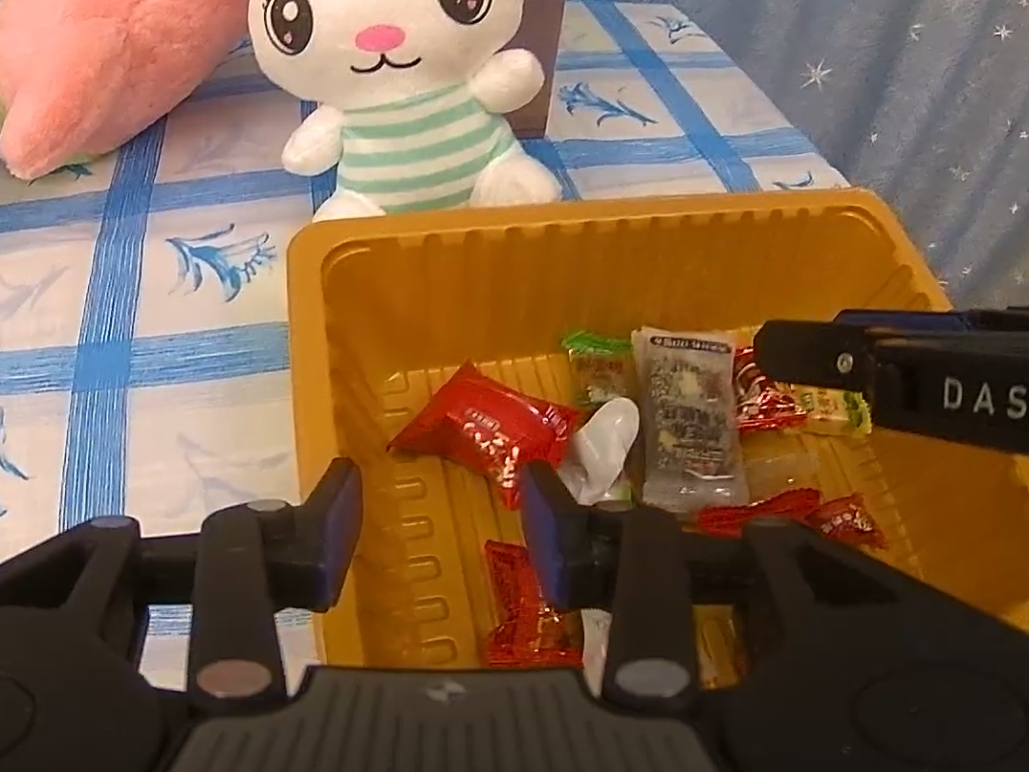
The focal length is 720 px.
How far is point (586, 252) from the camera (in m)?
0.28
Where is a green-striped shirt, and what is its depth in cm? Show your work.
Position in the image: (422, 149)
Edges: (337, 170), (512, 134)
Size in pixels = sqrt((512 - 337)**2 + (170 - 134)**2) = 179 px
Physical size ~ 8.0 cm
Depth = focal length * physical size / size in pixels = 720 * 8.0 / 179 = 32.2 cm
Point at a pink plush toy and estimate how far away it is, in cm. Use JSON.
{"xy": [120, 11], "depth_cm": 32.5}
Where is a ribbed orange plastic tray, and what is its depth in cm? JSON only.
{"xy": [559, 216], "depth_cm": 27.1}
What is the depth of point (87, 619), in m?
0.07
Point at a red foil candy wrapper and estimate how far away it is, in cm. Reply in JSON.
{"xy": [488, 429], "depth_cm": 25.1}
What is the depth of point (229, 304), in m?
0.33
